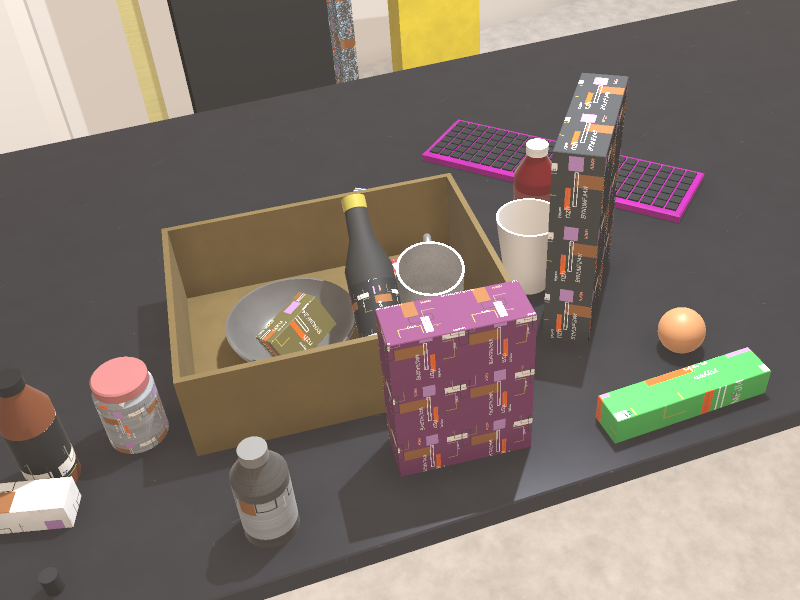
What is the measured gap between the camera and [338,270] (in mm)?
1263

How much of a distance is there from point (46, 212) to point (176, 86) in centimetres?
221.7

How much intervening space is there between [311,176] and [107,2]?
215.6cm

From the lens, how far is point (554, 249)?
1.04m

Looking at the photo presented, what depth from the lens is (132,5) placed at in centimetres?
257.1

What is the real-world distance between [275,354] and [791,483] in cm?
150.3

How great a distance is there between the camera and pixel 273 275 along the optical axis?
1249 millimetres

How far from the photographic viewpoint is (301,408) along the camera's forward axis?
101.2 centimetres

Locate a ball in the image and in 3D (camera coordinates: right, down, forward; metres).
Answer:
[681,330], at (0.339, 0.037, 1.058)

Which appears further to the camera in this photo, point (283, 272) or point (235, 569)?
point (283, 272)

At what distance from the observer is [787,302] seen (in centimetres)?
115.3

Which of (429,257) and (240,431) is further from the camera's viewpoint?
(429,257)

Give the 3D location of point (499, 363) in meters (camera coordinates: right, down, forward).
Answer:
(0.102, 0.065, 0.898)

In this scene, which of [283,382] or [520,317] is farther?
[283,382]

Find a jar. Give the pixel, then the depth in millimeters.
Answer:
[129, 405], 974 millimeters

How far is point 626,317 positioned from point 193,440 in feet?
1.87

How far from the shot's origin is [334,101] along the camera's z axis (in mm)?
1666

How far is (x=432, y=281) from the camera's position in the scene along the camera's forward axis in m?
1.17

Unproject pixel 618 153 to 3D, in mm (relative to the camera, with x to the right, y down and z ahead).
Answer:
(276, -185, 1109)
